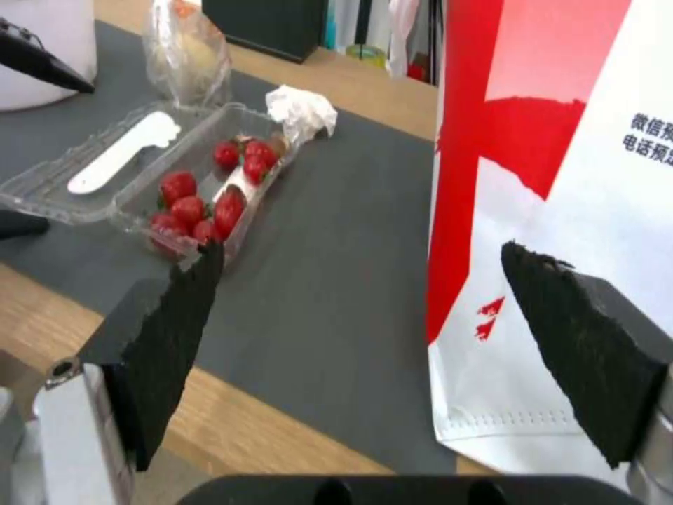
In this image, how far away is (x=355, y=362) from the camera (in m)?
0.249

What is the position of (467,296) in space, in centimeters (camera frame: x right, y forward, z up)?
(7.3, 18.9, -1.8)

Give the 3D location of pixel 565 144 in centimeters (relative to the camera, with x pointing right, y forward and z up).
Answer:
(9.7, 14.4, 3.5)

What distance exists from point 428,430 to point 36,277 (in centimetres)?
29.0

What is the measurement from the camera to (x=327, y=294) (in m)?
0.286

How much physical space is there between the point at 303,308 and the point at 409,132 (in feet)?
1.110

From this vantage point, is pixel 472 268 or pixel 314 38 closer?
pixel 472 268

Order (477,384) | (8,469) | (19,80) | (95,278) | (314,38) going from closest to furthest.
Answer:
(8,469), (477,384), (95,278), (19,80), (314,38)

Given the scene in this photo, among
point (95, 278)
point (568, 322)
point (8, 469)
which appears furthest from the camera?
point (95, 278)

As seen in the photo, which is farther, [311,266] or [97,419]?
[311,266]

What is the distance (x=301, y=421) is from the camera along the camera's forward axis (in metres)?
0.214

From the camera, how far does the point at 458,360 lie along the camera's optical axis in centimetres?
19.8

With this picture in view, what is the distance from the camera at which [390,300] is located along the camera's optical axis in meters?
0.295

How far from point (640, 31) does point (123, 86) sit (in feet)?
1.704

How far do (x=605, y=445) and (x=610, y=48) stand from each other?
0.112 metres

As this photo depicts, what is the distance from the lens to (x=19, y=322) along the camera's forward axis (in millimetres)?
219

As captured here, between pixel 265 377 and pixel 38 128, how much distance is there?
333mm

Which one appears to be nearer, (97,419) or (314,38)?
(97,419)

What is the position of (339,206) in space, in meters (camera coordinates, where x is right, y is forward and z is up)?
(0.002, 0.368, 0.037)

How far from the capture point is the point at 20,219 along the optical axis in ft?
0.841

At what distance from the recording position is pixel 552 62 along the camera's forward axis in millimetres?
142

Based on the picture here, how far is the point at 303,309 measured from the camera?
27.1cm
